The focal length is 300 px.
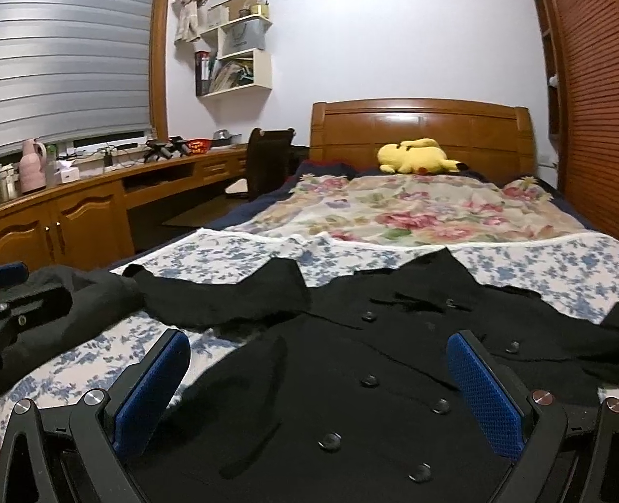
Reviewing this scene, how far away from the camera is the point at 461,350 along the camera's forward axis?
0.10 meters

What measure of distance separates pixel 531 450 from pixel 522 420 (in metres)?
0.01

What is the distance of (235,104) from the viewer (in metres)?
2.05

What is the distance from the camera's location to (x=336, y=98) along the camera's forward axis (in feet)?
6.12

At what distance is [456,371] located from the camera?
0.10 m

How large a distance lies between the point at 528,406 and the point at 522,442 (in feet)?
0.04

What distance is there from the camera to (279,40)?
1.85 metres

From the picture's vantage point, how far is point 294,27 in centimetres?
179.0

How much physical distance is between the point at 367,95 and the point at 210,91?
3.710ft

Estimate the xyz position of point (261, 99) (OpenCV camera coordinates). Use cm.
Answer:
(-34.4, -106.8, 200.2)

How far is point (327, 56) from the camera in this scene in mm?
1798

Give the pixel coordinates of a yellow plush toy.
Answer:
[415, 156]

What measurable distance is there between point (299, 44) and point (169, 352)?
2276mm

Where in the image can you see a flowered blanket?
[410,210]

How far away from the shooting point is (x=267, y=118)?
2.03 meters

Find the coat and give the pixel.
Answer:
[371, 407]

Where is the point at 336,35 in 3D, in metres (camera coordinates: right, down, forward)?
(0.164, -1.453, 1.732)
